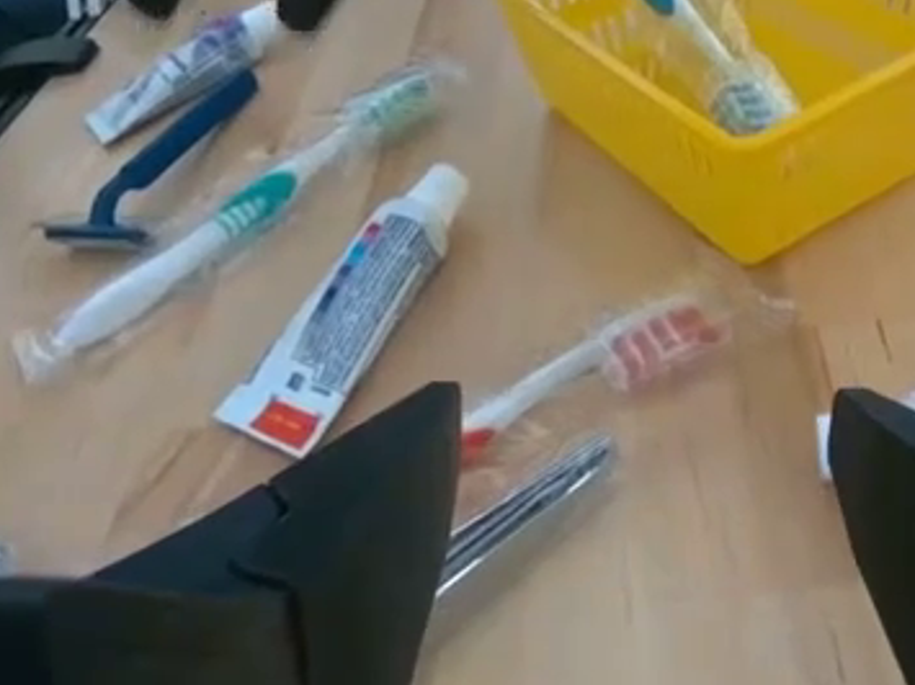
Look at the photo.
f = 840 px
Question: In the photo, is the tube near (284, 408) further right or further left than the yellow basket near (885, 11)?
Options: left | right
Answer: left

Question: Relative to the yellow basket near (885, 11), is the toothbrush near (398, 104) on the left or the right in the image?
Options: left | right
Answer: left

Question: On the screen, to get to the yellow basket near (885, 11), which vertical direction does the tube near (284, 408) need to take?
Options: up | down
Answer: up

Question: In the image, is the tube near (284, 408) up or down from the toothbrush near (398, 104)?
Options: down | up
Answer: down

